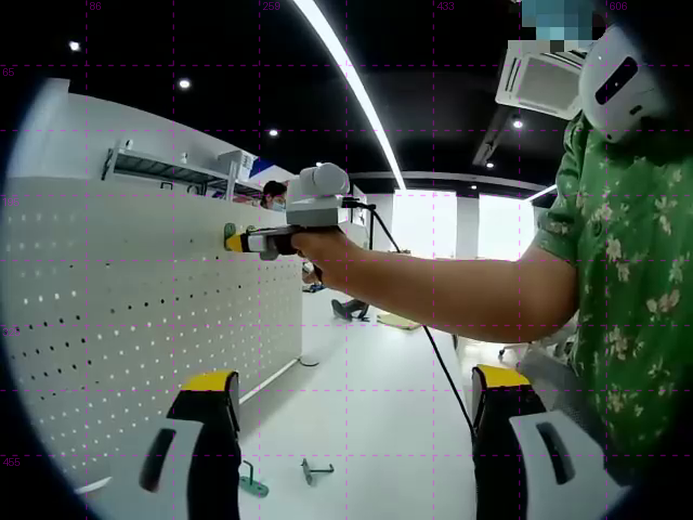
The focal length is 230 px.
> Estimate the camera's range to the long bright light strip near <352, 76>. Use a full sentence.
In this image, the depth of the long bright light strip near <352, 76> is roughly 4.9 ft.
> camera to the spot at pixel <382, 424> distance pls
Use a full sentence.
The z-distance from the camera to the spot at pixel <382, 424> is 1.1 ft.
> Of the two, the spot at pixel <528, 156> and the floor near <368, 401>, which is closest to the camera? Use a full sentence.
In the comparison between the spot at pixel <528, 156> and the floor near <368, 401>, the closer to the camera is the floor near <368, 401>.
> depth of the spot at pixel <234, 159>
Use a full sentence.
The estimated depth of the spot at pixel <234, 159> from the camera is 8.0 ft.
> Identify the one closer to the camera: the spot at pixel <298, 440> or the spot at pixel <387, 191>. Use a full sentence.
For the spot at pixel <298, 440> versus the spot at pixel <387, 191>, closer to the camera is the spot at pixel <298, 440>.
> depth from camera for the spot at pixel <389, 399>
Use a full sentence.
The spot at pixel <389, 399> is at a depth of 1.4 ft.
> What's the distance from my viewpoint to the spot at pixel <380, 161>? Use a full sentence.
Measured from the camera, the spot at pixel <380, 161> is 15.0 ft away.
